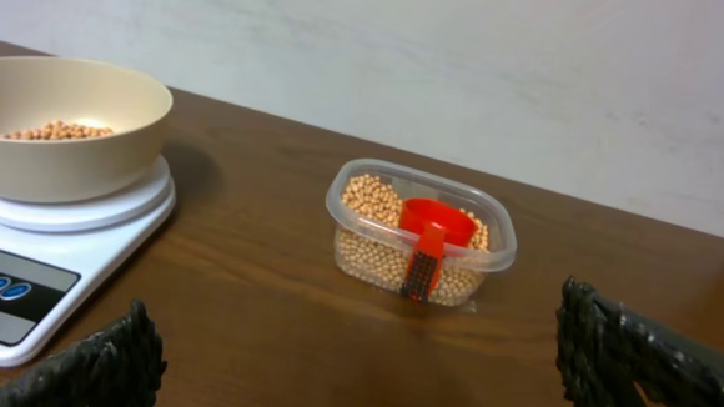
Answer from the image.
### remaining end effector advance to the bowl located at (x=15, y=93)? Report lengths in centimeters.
Close to 27.9 cm.

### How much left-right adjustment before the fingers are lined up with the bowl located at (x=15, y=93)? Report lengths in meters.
Approximately 0.290 m left.

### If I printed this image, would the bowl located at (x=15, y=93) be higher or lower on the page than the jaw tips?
The bowl located at (x=15, y=93) is higher in the image.

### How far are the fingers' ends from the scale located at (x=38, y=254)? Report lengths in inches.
Close to 11.0 in.

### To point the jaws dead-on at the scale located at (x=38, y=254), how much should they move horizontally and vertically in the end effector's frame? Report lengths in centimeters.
Move the gripper 21.3 cm left and 8.3 cm down.

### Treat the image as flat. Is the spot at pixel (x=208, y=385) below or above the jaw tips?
In the image, the spot at pixel (x=208, y=385) is below the jaw tips.

